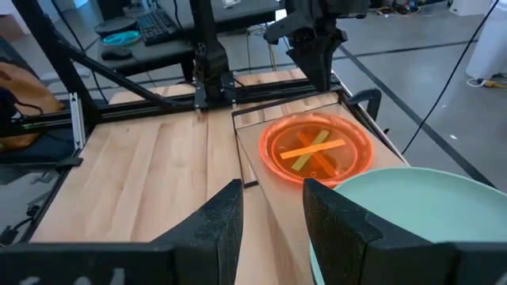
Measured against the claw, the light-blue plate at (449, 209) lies right.
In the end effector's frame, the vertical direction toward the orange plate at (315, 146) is down.
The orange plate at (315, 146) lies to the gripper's right.
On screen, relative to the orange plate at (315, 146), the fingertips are lower.
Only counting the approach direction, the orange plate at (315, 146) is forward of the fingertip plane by 0.27 meters.
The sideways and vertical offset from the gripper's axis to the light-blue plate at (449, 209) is 0.19 meters right and 0.10 meters down.
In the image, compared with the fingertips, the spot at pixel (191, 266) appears lower.
